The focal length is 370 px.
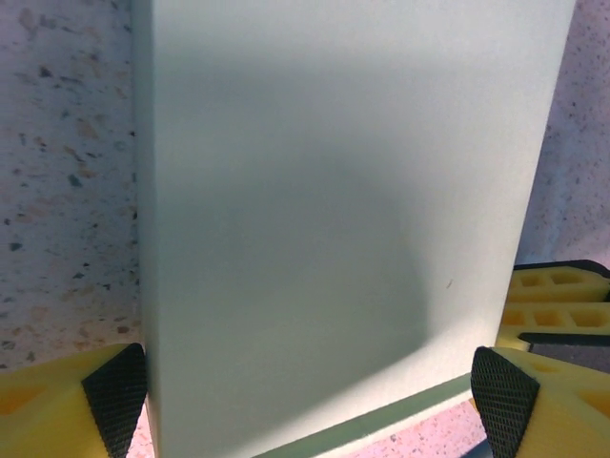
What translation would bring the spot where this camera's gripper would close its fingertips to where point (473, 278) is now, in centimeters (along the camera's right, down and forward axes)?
(4.6, -2.0, 1.1)

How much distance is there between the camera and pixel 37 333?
8.8cm

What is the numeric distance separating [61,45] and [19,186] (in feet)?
0.102

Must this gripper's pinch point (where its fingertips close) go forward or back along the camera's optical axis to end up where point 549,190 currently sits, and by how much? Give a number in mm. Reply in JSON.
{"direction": "forward", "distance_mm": 96}

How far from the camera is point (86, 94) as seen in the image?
0.081 m

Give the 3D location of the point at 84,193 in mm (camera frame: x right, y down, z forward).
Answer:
(-51, -8, 86)

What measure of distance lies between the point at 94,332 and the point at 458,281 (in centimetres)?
9.7

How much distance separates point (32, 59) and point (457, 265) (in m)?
0.109

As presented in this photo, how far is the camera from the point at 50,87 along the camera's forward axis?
0.077m

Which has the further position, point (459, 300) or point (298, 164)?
point (459, 300)

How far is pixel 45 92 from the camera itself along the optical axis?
7.7cm

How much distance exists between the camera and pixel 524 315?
12.7 cm

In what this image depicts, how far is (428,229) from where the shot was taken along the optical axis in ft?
0.297

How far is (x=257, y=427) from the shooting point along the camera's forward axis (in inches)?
3.24

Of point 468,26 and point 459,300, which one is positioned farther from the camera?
point 459,300

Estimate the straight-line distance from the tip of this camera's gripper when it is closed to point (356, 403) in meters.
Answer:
0.016

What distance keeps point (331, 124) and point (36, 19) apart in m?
0.063

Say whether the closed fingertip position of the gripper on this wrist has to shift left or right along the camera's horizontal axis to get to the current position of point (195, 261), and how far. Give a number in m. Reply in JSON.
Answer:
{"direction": "left", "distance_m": 0.021}

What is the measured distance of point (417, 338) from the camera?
0.099 meters

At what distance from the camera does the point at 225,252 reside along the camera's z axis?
0.224 feet

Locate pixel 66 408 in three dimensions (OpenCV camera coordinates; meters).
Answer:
(-0.041, 0.031, 0.064)

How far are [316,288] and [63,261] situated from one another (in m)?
0.060

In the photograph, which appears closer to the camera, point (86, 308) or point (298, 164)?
point (298, 164)

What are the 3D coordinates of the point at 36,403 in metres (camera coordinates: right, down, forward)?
(-0.046, 0.030, 0.063)

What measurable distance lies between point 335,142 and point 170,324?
4.6 centimetres
